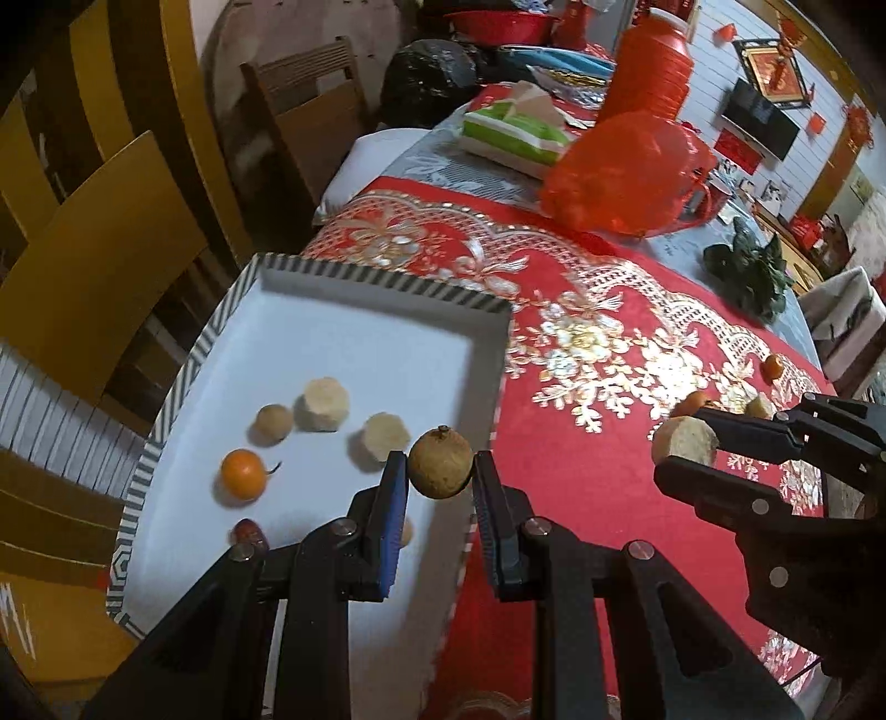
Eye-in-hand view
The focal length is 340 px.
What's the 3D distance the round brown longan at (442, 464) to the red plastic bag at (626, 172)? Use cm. About 37.0 centimetres.
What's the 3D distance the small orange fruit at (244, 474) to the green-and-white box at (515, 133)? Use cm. About 49.7 centimetres.
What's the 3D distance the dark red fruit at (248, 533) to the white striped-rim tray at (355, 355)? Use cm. About 15.2 centimetres.
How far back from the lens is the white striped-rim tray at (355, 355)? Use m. About 0.255 metres.
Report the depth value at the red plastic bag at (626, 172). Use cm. About 28.7 centimetres.
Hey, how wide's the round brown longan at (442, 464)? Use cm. About 2.3 centimetres.
